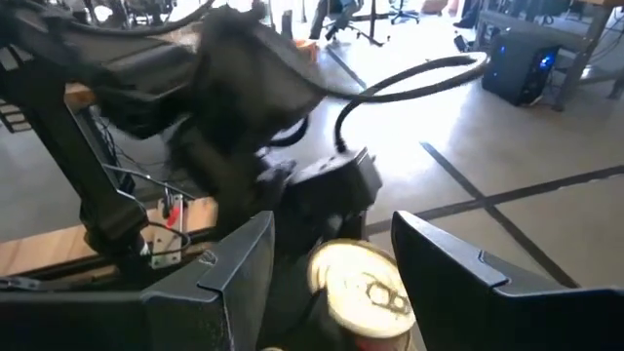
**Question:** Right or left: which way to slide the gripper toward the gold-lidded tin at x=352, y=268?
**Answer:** right

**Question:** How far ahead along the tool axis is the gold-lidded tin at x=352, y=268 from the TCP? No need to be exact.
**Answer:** 11cm

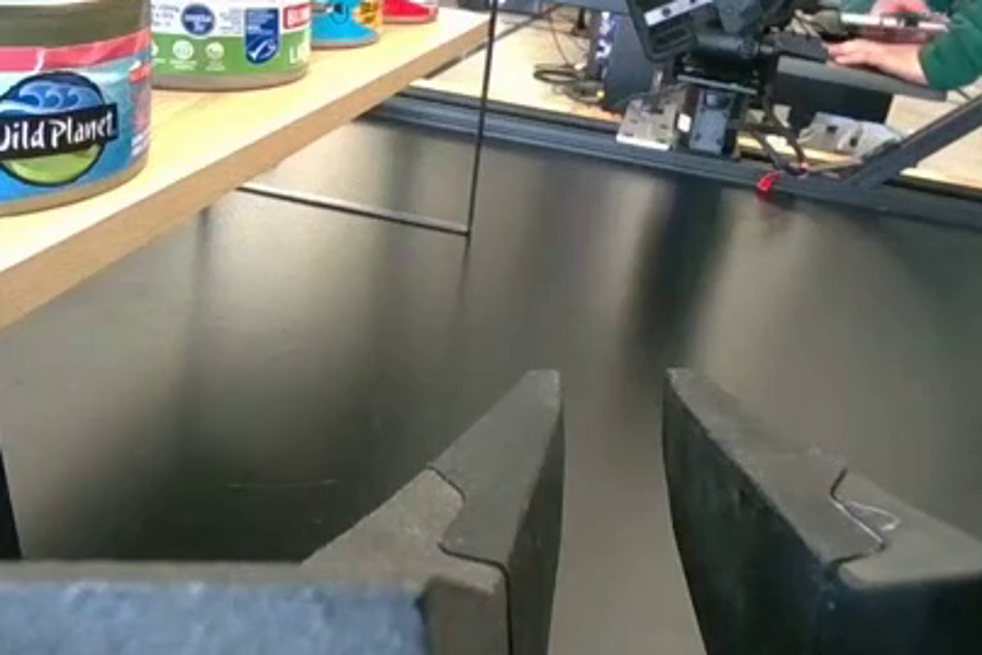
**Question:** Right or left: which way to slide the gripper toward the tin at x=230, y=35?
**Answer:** left

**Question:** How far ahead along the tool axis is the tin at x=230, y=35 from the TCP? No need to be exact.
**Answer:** 17cm

